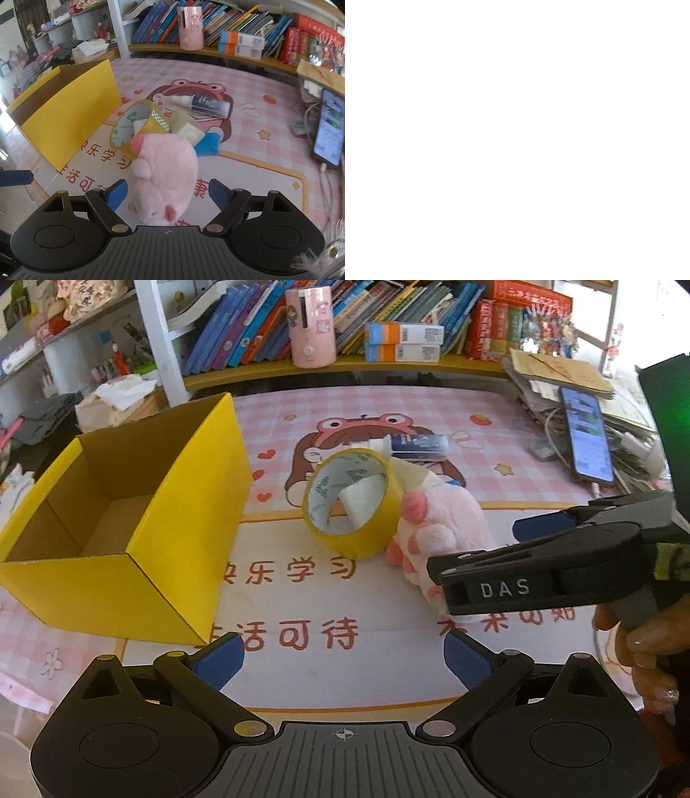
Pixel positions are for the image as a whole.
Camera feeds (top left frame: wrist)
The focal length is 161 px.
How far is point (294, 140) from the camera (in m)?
0.241
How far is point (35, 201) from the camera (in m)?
0.214
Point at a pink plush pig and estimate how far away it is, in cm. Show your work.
Pixel: (164, 172)
Edge pixels: (137, 178), (197, 180)
Apparent span = sqrt((197 - 137)^2 + (180 - 178)^2) = 60 px
True span: about 5.9 cm
Depth = focal length * true span / apparent span = 161 * 5.9 / 60 = 15.8 cm
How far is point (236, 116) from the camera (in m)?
0.299
